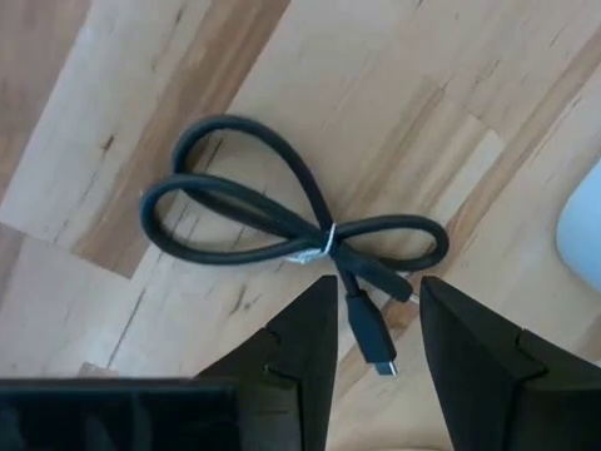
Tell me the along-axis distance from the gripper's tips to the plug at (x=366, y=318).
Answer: The plug at (x=366, y=318) is 3.5 centimeters ahead.
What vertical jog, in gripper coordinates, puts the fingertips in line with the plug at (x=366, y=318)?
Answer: Go 2.8 centimeters down.
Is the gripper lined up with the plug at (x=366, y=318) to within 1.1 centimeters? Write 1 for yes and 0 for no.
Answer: 0
